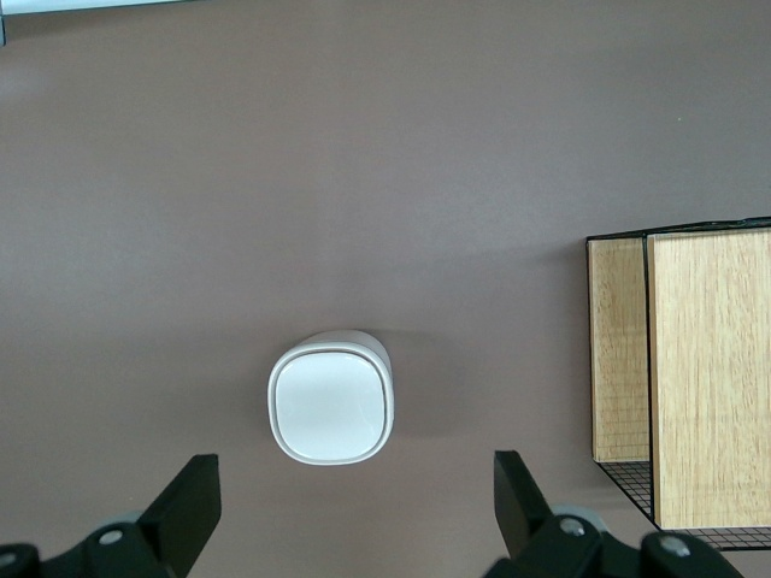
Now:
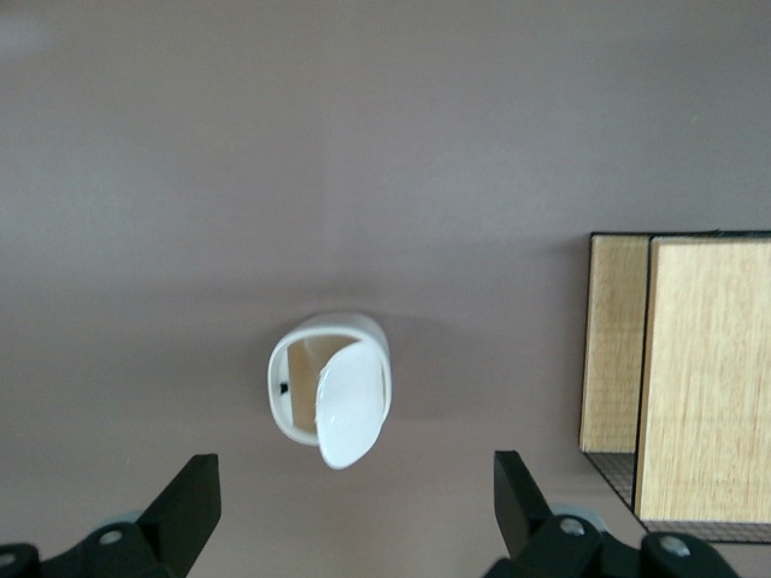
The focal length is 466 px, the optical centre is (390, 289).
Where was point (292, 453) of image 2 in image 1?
[296, 475]
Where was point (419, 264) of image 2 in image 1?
[416, 279]
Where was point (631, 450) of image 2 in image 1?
[647, 458]
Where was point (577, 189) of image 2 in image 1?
[569, 195]
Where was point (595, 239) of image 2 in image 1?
[591, 243]
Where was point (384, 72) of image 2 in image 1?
[370, 94]
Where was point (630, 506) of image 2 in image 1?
[650, 516]
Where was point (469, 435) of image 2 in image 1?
[478, 452]
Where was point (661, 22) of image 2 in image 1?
[638, 28]
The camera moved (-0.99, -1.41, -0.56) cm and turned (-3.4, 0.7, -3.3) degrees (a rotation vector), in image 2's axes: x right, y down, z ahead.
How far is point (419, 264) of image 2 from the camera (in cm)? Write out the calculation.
Same point in image 1: (416, 279)
Lens distortion: small
With the camera's turn undone = (416, 279) rotated by (3.4, -0.7, 3.3) degrees = (412, 253)
Parallax in y = 253 − 264 = -11 px
Pixels from centre = 253 − 289 = -36 px
Depth = (focal length × move down − pixels from centre × move ahead) ÷ parallax = (466 × (-1.41) − (-36) × (-0.56)) ÷ (-11) = (-657.06 − 20.16) ÷ (-11) = -677.22 ÷ (-11) = 61.6 cm
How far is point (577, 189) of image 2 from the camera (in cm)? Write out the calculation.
Same point in image 1: (569, 195)
Lens distortion: small
With the camera's turn undone = (569, 195) rotated by (3.4, -0.7, 3.3) degrees = (571, 177)
Parallax in y = 177 − 189 = -12 px
Pixels from centre = 177 − 289 = -112 px
Depth = (focal length × move down − pixels from centre × move ahead) ÷ parallax = (466 × (-1.41) − (-112) × (-0.56)) ÷ (-12) = (-657.06 − 62.72) ÷ (-12) = -719.78 ÷ (-12) = 60.0 cm
